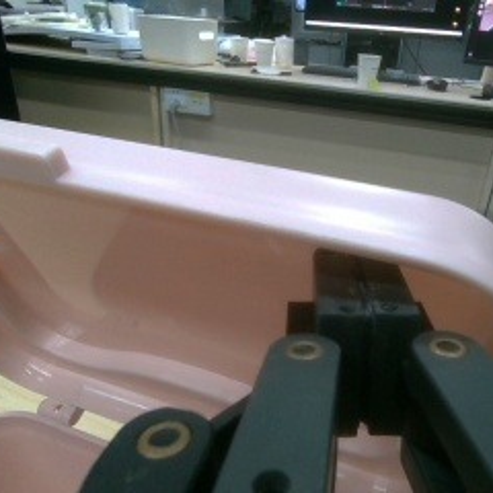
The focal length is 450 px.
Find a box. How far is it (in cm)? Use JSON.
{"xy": [179, 38], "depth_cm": 150.2}
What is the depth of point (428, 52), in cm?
201.4
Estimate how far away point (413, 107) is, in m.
1.022
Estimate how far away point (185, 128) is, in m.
1.640
